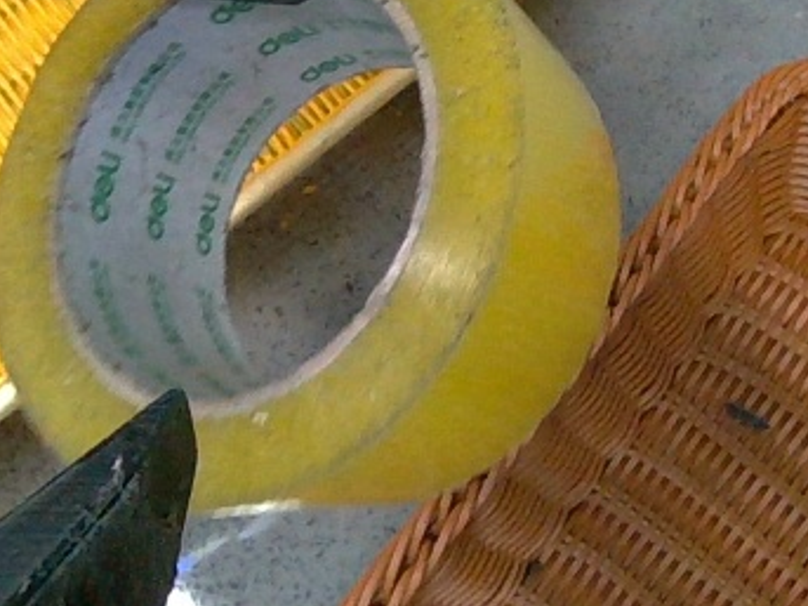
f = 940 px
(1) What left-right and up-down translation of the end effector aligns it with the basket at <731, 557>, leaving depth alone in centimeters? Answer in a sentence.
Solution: To center the basket at <731, 557> on the tool axis, the gripper moves 7.3cm to the right and 18.9cm down.
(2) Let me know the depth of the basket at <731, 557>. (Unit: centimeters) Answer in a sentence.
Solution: In camera coordinates, the basket at <731, 557> has a depth of 31.3cm.
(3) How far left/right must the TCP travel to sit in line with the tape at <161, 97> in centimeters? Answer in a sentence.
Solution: The left-right offset of the tape at <161, 97> with respect to the end effector is 7.4cm to the left.
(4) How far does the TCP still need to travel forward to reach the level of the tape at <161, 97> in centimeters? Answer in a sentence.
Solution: Measured along the approach axis, the fingertips are short of the tape at <161, 97> by 9.7cm.
